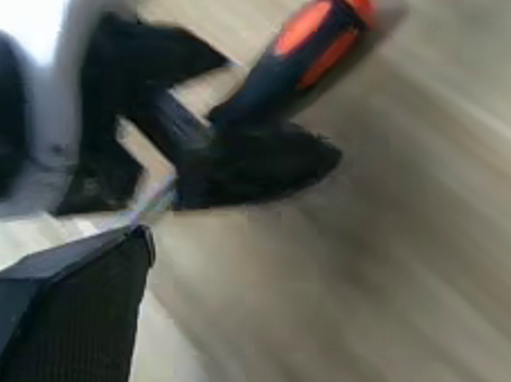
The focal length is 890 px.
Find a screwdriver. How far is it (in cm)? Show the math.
Location: (327, 30)
Opposite edges: (272, 41), (320, 89)
Size in pixels = sqrt((320 - 272)^2 + (89 - 41)^2) = 68 px
Real size: about 2.9 cm
Distance from the camera = focal length * real size / size in pixels = 890 * 2.9 / 68 = 38.0 cm
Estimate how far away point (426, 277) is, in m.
0.33
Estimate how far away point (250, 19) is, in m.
0.42
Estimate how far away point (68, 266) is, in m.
0.09
